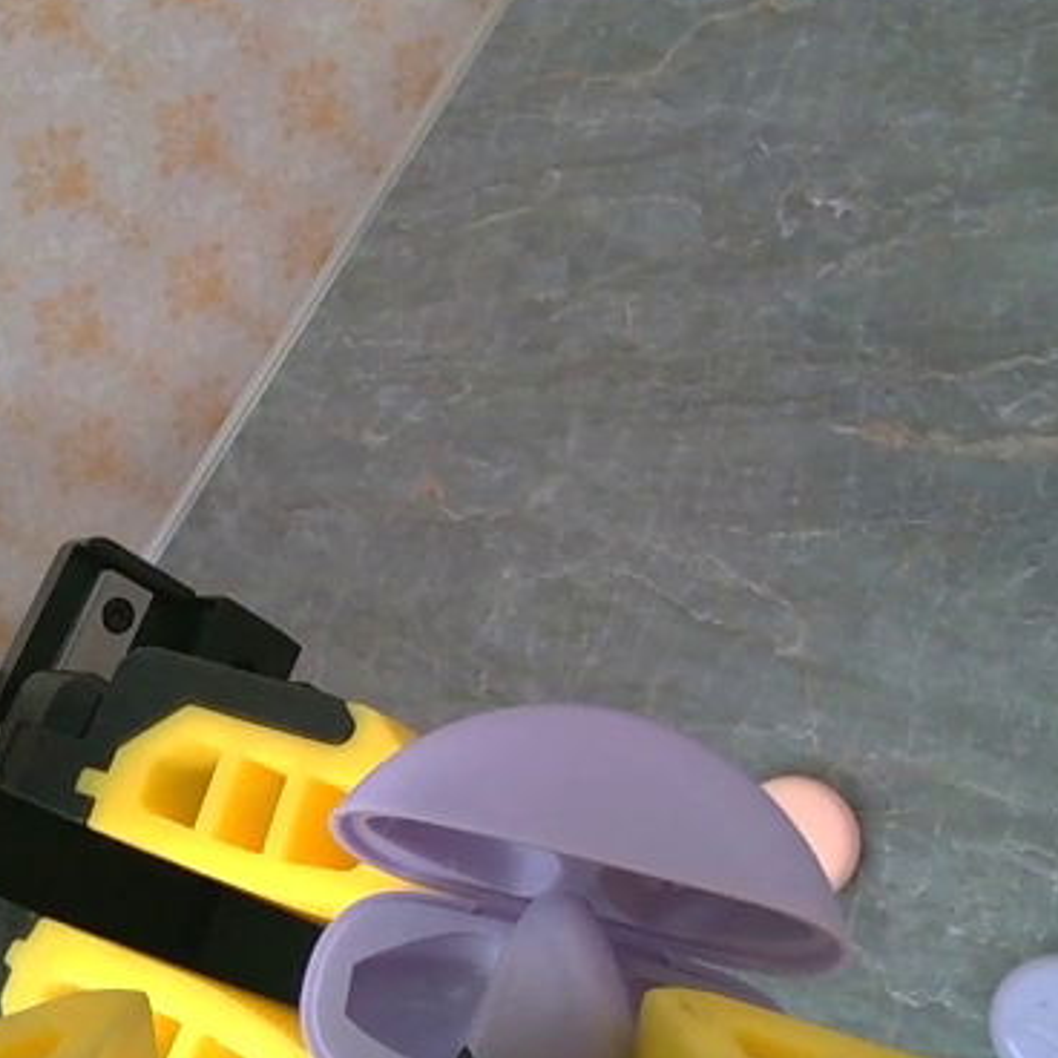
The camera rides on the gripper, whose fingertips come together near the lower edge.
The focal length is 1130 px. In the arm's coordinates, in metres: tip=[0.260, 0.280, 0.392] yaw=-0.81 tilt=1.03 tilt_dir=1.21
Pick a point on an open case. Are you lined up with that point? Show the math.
Open case: pixel (438, 1039)
Going straight down, the gripper lands at: (462, 1044)
Offset right in the image ≈ -0.006 m
Offset up in the image ≈ 0.001 m
Image right, in the arm's axes = (cos(yaw), sin(yaw)) = (cos(-0.81), sin(-0.81)) = (0.689, -0.724)
Image up, in the arm's axes = (-sin(yaw), cos(yaw)) = (0.724, 0.689)
Move = offset right · image right + offset up · image up = -0.006 · (0.689, -0.724) + 0.001 · (0.724, 0.689) = (-0.003, 0.005) m
New position = tip + move = (0.260, 0.280) + (-0.003, 0.005) = (0.257, 0.285) m
Length of the move = √((-0.003)² + 0.005²) = 0.006 m
Lined up (within 0.02 m)? 0.006 < 0.02, so yes
